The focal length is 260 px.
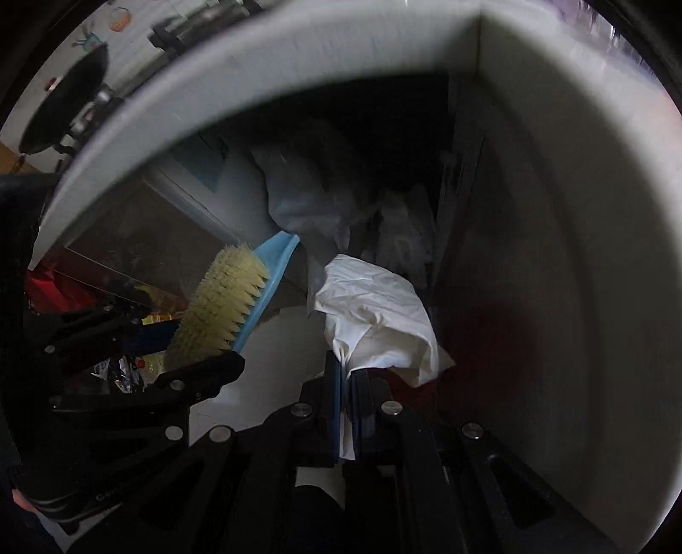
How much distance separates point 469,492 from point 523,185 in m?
0.148

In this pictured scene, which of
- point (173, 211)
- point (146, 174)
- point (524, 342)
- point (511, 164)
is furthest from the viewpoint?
point (173, 211)

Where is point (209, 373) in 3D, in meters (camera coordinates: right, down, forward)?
(-0.060, 0.037, 0.103)

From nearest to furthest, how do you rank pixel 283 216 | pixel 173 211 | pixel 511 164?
pixel 511 164
pixel 173 211
pixel 283 216

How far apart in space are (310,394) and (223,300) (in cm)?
7.5

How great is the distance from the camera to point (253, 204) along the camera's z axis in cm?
45.3

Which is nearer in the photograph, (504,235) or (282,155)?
(504,235)

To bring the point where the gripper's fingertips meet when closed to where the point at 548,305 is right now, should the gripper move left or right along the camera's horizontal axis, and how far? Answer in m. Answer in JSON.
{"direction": "right", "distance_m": 0.110}

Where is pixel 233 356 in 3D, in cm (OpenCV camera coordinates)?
(-5.6, 3.4, 12.4)

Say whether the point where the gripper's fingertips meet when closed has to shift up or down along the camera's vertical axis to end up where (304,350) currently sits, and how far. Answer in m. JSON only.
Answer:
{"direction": "down", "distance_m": 0.156}

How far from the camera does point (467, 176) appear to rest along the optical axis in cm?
21.9

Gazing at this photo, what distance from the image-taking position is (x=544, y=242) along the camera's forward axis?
0.339 ft

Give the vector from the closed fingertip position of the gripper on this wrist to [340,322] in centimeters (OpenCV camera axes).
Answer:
(-0.2, -2.1, 0.0)

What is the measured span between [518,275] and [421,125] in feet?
1.057

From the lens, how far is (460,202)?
0.874 ft

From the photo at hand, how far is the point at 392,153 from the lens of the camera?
431mm

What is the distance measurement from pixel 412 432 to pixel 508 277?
0.527ft

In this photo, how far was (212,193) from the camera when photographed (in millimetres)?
333

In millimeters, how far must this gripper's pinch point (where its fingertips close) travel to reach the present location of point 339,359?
18

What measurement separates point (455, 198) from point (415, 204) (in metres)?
0.199

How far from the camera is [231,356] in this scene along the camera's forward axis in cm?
12.2

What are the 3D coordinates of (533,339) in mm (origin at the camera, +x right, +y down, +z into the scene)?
(122, 31, 131)

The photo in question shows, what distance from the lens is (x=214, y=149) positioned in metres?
0.323

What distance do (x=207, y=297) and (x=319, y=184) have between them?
1.120 ft

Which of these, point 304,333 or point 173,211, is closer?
point 173,211

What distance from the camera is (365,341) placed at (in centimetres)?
12.9
